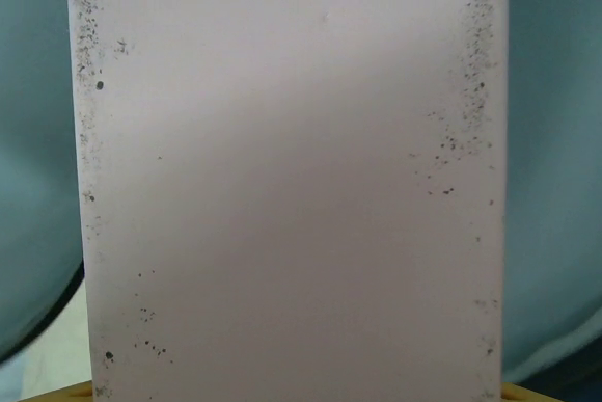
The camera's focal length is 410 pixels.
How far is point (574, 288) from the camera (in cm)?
16.4
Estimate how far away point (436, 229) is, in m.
0.063
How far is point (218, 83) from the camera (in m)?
0.064
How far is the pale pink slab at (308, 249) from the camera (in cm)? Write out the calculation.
Actual span ≈ 6.6 cm
Opposite edges: (83, 249), (502, 249)
Span in the image = 502 - 83 = 419 px
Depth = focal length · actual span / span in the image = 410 · 6.6 / 419 = 6.5 cm
